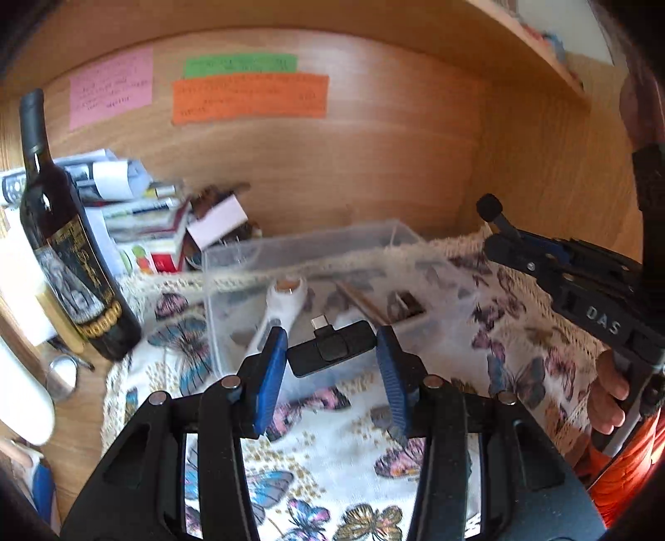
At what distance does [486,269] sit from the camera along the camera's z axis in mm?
398

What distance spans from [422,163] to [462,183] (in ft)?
0.384

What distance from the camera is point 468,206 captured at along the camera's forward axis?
0.465 meters

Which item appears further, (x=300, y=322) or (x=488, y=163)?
(x=488, y=163)

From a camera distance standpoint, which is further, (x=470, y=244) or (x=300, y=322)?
(x=470, y=244)

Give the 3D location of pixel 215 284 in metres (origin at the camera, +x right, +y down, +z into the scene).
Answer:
(-0.137, 0.018, 0.277)

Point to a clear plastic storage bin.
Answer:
[374, 241]

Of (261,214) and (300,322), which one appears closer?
(300,322)

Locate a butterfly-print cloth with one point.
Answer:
(316, 491)

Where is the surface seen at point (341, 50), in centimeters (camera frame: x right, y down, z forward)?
(1.2, -29.1, 24.8)

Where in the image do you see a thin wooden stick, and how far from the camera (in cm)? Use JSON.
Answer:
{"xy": [366, 308], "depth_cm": 30.1}

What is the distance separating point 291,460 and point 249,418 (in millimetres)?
147

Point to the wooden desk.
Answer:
(79,420)

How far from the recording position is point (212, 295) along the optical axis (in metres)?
0.277

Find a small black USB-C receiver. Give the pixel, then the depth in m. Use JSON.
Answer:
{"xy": [333, 348], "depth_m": 0.114}

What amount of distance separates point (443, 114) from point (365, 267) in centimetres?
29.6

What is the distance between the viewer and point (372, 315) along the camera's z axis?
293mm

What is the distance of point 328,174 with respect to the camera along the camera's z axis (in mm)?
367

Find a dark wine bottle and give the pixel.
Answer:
(71, 246)

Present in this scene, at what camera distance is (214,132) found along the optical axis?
0.273m

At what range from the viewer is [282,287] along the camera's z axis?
26.8cm

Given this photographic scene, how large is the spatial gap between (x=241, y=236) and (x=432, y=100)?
0.365 metres

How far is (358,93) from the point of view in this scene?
29.7 cm
